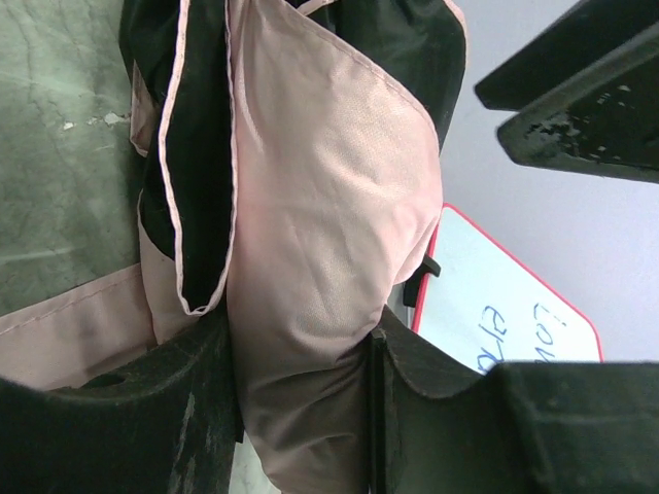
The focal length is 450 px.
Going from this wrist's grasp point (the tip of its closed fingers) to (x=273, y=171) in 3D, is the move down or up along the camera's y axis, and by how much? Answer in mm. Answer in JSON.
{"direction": "up", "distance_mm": 34}

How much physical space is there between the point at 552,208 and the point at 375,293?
1.905ft

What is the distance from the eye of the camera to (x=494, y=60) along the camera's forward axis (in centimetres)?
54.8

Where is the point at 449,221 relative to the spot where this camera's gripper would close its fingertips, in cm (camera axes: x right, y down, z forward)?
(15.3, -4.9, 39.6)

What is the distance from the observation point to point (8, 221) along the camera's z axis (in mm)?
74

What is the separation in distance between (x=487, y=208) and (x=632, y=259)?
0.20 m

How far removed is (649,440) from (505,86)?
0.633 feet

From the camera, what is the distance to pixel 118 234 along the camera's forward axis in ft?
0.32

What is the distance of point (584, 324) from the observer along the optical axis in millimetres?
600

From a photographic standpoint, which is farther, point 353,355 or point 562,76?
point 562,76

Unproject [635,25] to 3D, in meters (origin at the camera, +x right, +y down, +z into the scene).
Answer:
(0.121, -0.088, 0.176)

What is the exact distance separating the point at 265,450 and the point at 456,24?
0.12 m

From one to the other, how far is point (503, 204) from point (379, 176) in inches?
22.96

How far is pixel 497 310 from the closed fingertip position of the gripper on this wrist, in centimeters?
40.9

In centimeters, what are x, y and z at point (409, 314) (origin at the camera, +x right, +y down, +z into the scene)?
(7.7, 6.5, 43.4)

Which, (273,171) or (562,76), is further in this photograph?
(562,76)

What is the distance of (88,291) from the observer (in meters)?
0.09

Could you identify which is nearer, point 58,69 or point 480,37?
point 58,69

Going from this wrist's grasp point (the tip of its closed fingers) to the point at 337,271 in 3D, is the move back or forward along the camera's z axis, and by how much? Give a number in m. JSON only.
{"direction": "back", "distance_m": 0.051}

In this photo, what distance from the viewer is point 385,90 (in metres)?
0.09

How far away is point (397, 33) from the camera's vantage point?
10.1 centimetres

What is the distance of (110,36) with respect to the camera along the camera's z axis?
0.09 meters

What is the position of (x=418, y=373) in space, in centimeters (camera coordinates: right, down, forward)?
(1.5, 2.2, 7.7)

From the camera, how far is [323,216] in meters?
0.10

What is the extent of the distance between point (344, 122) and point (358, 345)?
0.166 feet

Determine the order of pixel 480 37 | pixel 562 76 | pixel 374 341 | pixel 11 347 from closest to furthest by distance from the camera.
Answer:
1. pixel 11 347
2. pixel 374 341
3. pixel 562 76
4. pixel 480 37

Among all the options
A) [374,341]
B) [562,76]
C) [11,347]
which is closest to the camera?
[11,347]
